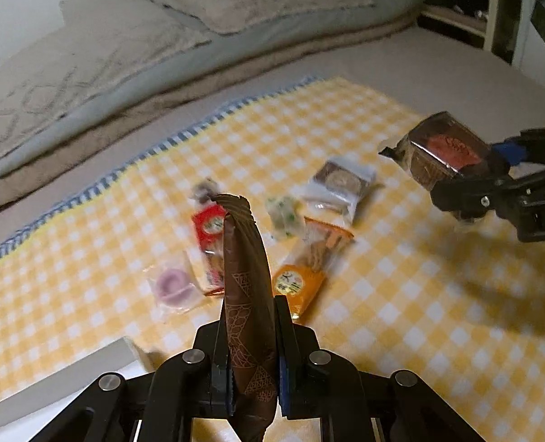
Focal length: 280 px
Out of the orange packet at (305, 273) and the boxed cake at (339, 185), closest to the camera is the orange packet.
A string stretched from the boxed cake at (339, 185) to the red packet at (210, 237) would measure fifteen centimetres.
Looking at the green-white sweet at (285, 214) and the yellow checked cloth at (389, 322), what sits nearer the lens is the yellow checked cloth.
